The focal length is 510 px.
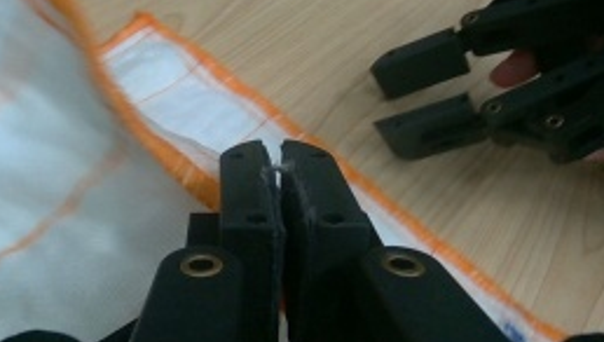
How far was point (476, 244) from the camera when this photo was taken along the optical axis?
0.744 feet

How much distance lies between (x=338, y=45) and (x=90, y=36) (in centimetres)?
13.1

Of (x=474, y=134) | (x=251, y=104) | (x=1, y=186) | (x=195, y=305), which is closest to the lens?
(x=195, y=305)

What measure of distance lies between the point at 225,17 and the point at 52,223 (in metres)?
0.155

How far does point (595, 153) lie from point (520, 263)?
0.171 feet

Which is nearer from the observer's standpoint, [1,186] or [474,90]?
[1,186]

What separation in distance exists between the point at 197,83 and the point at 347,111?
7.4 cm

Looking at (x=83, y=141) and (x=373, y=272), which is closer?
(x=373, y=272)

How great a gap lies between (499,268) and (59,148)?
0.602ft

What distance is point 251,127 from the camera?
231 millimetres

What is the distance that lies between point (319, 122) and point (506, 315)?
0.111m

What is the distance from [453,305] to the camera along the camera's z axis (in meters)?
0.067

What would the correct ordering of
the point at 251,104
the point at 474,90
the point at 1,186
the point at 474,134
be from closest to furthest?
the point at 1,186
the point at 474,134
the point at 251,104
the point at 474,90

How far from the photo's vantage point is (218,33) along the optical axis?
26.5 centimetres

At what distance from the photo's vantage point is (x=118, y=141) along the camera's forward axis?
19.2 cm

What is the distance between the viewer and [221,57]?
25.4 centimetres

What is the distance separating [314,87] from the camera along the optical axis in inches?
10.19

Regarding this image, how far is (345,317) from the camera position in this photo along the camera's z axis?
0.080 meters

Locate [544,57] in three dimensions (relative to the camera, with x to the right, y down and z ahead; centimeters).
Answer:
(10.6, -5.1, 24.4)

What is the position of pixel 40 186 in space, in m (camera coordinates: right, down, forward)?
(-0.095, 0.006, 0.173)

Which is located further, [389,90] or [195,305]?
[389,90]

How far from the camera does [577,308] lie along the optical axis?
22.1cm

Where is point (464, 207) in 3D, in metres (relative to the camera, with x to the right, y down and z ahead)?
(0.070, 0.016, 0.238)
